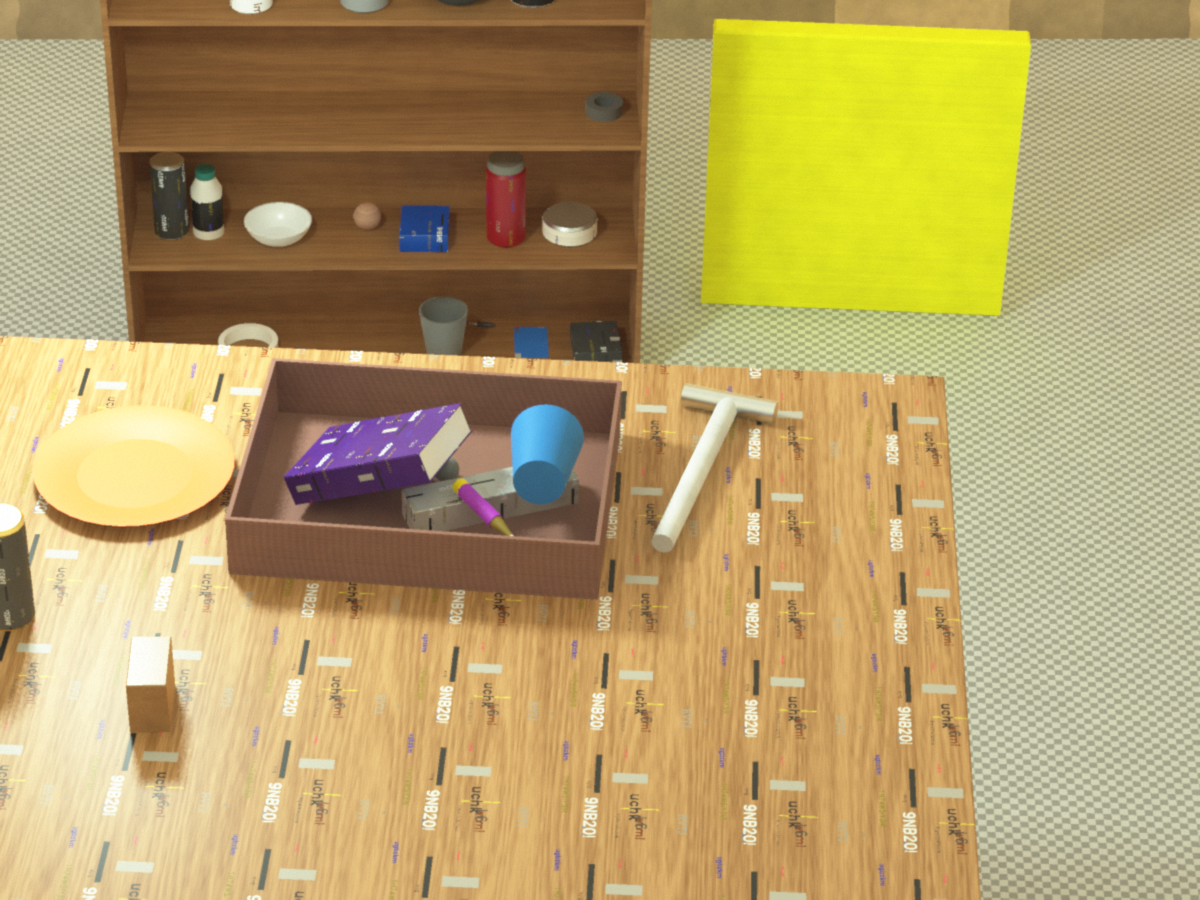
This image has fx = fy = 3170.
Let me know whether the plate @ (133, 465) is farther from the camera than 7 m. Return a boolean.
False
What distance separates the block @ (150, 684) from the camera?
Approximately 3.17 m.
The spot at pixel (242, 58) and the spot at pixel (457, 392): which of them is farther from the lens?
The spot at pixel (242, 58), it's more distant.
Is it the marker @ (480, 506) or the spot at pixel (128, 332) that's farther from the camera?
The spot at pixel (128, 332) is deeper.
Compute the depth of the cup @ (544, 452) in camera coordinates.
The cup @ (544, 452) sits about 3.41 m away.
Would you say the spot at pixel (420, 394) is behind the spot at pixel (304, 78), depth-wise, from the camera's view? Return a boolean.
False
